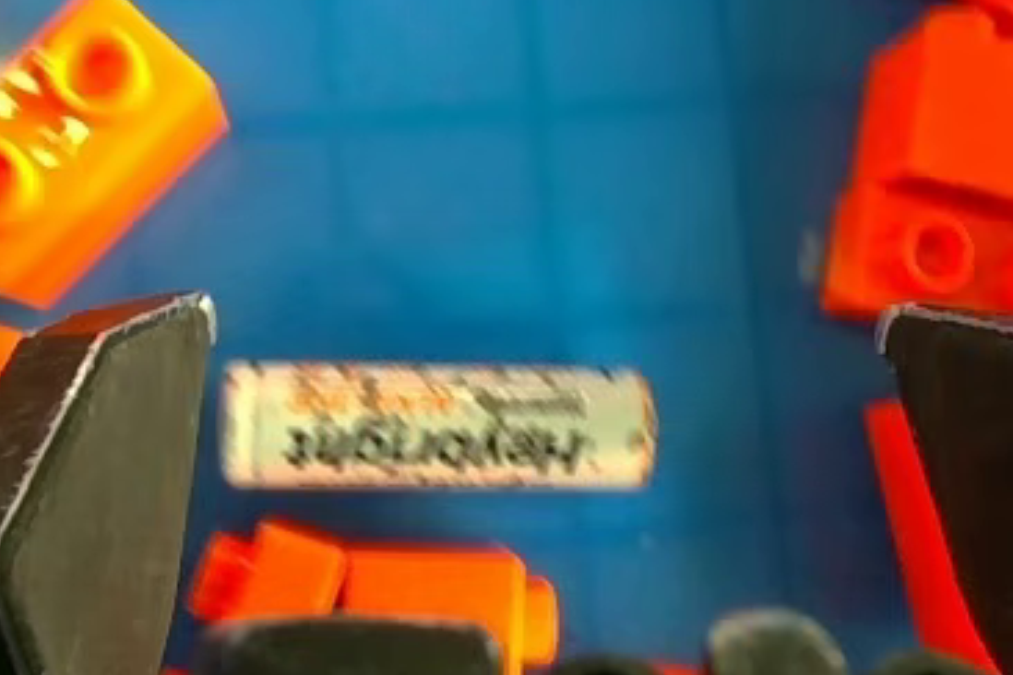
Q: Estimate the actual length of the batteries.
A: Around 4.8 cm long.
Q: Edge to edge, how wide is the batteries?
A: Maybe 1.4 cm.
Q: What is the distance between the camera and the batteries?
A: 12.0 cm from the camera.
